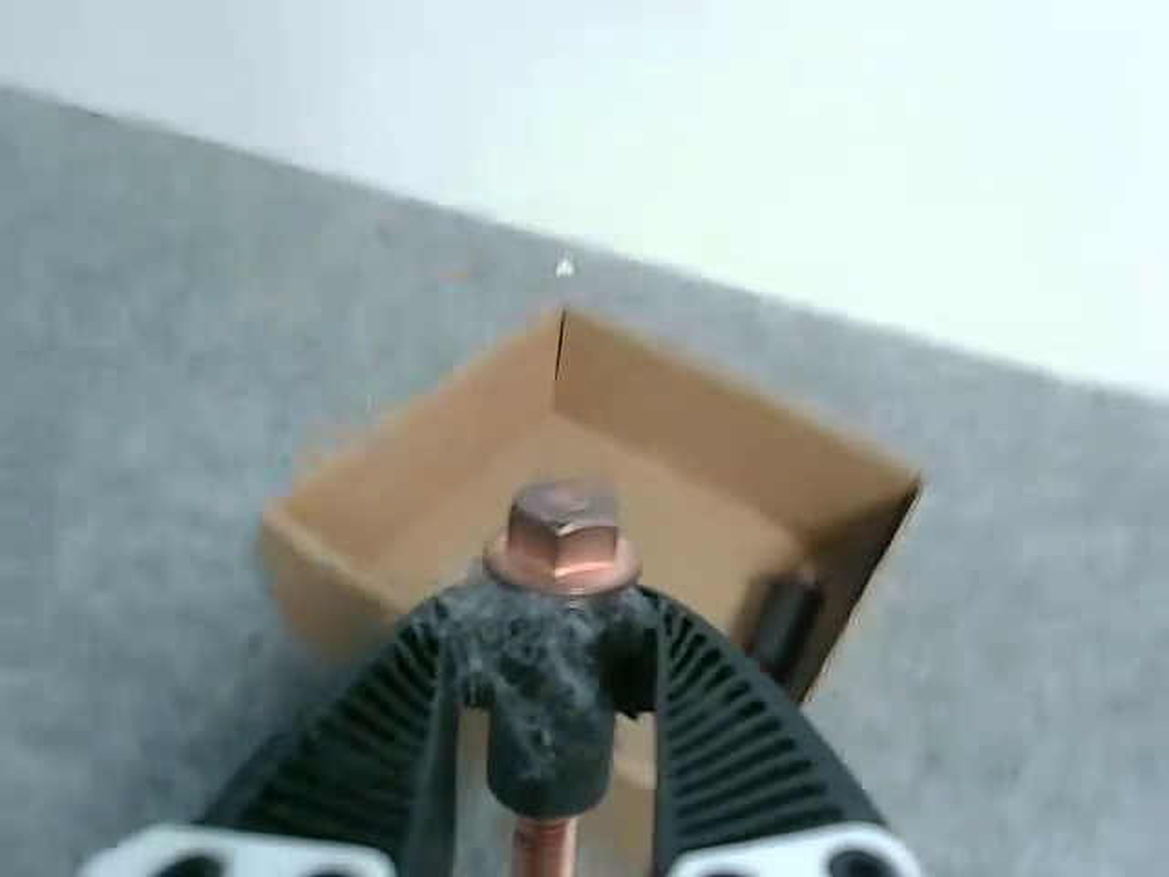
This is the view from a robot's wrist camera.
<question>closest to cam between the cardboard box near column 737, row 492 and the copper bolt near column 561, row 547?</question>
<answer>The copper bolt.</answer>
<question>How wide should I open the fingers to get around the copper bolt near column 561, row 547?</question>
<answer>0.018 meters.</answer>
